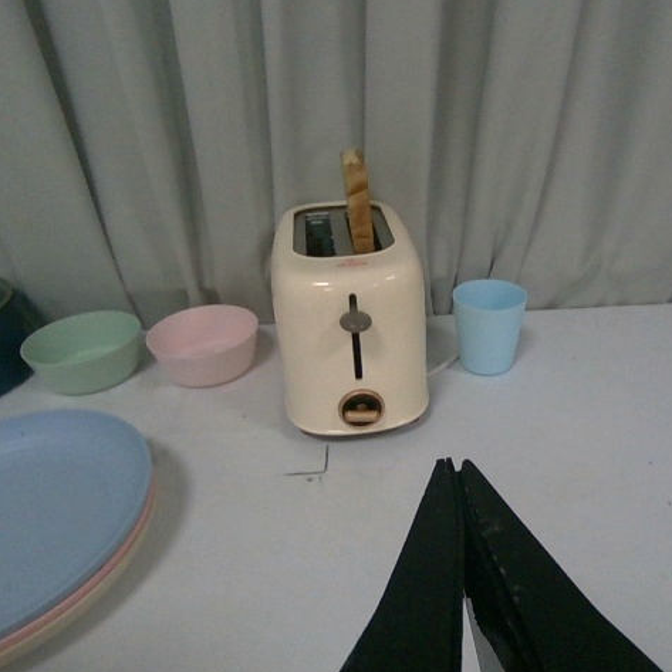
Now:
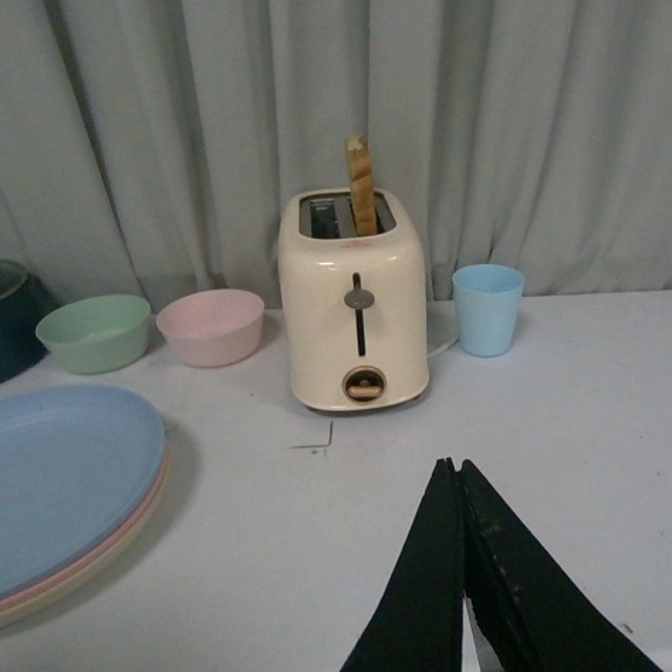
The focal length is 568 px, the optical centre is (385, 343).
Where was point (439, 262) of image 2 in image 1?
[439, 276]
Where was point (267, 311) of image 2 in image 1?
[261, 327]
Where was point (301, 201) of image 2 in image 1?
[296, 215]
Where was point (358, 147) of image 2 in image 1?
[354, 160]
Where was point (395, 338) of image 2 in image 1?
[394, 361]
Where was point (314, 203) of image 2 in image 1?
[309, 217]
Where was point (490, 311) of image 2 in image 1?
[492, 329]
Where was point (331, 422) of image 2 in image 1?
[327, 447]
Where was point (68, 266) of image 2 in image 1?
[55, 281]
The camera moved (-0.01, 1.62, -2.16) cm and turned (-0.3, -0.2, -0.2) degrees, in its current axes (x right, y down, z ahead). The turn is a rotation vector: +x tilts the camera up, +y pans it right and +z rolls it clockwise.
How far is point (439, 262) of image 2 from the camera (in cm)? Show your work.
Same point in image 1: (439, 276)
Lens distortion: small
Corrected for the turn = (439, 276) rotated by (0.3, 0.2, 0.2) degrees = (441, 273)
Disparity in y = 273 - 262 = 11 px
Pixels from centre = 273 - 343 = -70 px
Depth = (focal length × move down - pixels from centre × move ahead) / disparity = (568 × 1.62 - (-70) × (-2.16)) / 11 = (920.16 - 151.2) / 11 = 768.96 / 11 = 69.9 cm
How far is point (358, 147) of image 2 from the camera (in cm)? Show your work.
Same point in image 1: (354, 160)
Lens distortion: small
Corrected for the turn = (354, 160) rotated by (0.3, 0.2, 0.2) degrees = (357, 157)
Disparity in y = 157 - 147 = 10 px
Pixels from centre = 157 - 343 = -186 px
Depth = (focal length × move down - pixels from centre × move ahead) / disparity = (568 × 1.62 - (-186) × (-2.16)) / 10 = (920.16 - 401.76) / 10 = 518.4 / 10 = 51.8 cm
